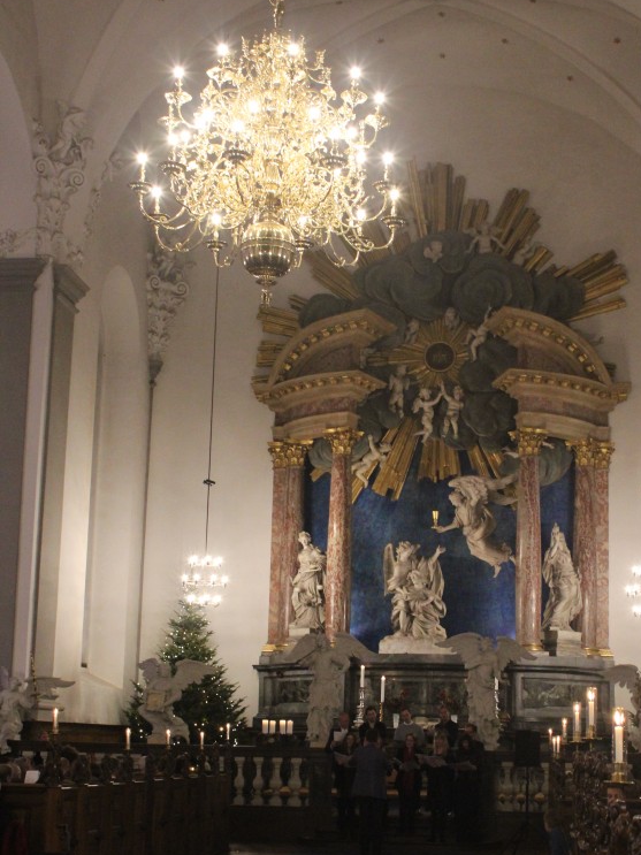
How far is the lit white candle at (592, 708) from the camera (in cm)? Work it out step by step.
Opposite edges: (591, 686), (591, 736)
True span ≈ 35.6 cm
Span in pixels = 736 - 686 = 50 px
Focal length ≈ 1330 px
Distance = focal length × true span / span in pixels = 1330 × 35.6 / 50 = 947.0 cm
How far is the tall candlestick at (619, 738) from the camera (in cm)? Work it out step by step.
Opposite edges: (619, 707), (619, 770)
True span ≈ 31.6 cm
Span in pixels = 770 - 707 = 63 px
Distance = focal length × true span / span in pixels = 1330 × 31.6 / 63 = 667.1 cm
